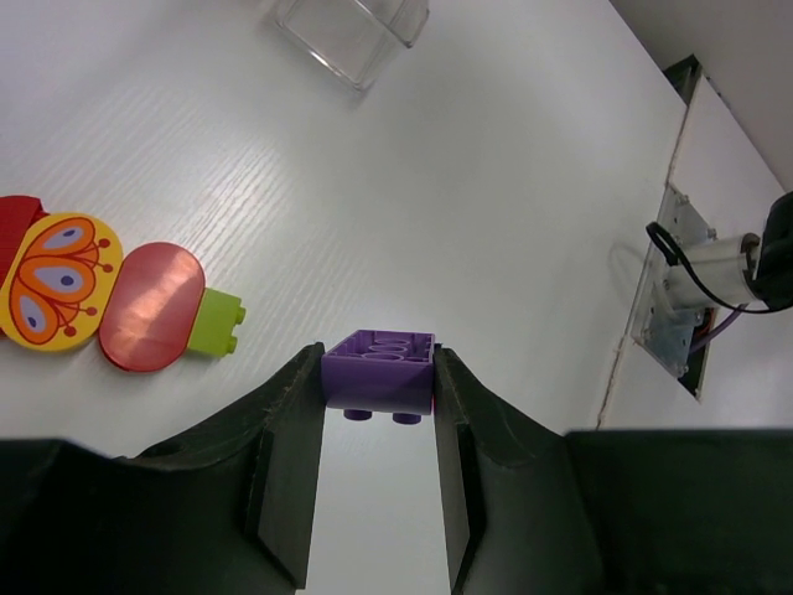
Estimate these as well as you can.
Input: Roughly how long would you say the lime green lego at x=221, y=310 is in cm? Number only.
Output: 3.1
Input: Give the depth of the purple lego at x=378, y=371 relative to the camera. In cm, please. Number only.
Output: 13.6
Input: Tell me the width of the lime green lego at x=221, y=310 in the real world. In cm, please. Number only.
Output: 1.8
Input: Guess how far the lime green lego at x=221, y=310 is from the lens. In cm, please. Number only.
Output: 24.6
